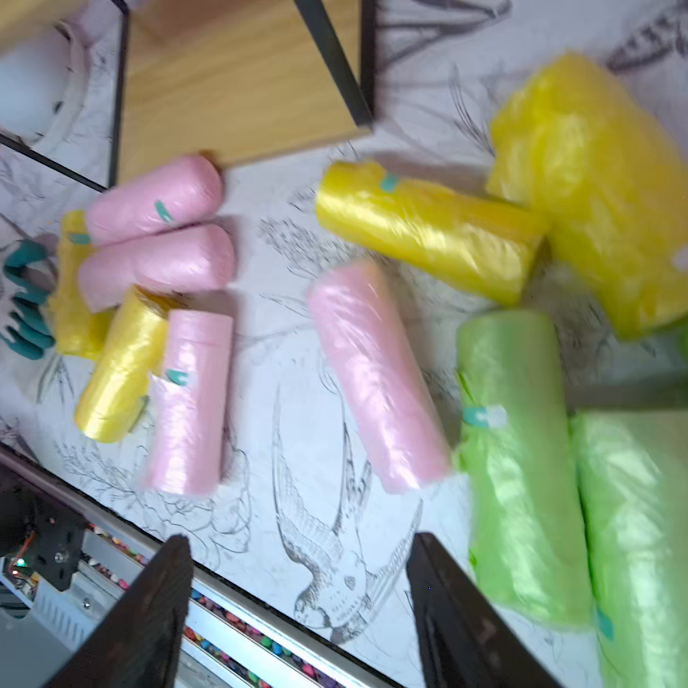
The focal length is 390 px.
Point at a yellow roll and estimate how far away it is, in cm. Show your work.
Pixel: (463, 237)
Opposite edges: (318, 190), (532, 263)
Span in pixels = sqrt((532 - 318)**2 + (263 - 190)**2) = 226 px
Real span ~ 13.6 cm
Depth = focal length * real span / span in pixels = 390 * 13.6 / 226 = 23.5 cm
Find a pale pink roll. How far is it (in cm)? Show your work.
Pixel: (360, 328)
Opposite edges: (343, 391), (416, 363)
Span in pixels = sqrt((416 - 343)**2 + (391 - 363)**2) = 78 px
Real span ~ 4.8 cm
Depth = focal length * real span / span in pixels = 390 * 4.8 / 78 = 24.0 cm
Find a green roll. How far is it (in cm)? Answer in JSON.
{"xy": [528, 550], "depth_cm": 19.1}
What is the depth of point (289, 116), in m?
0.32
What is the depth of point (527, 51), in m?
0.25
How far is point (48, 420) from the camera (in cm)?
44.5
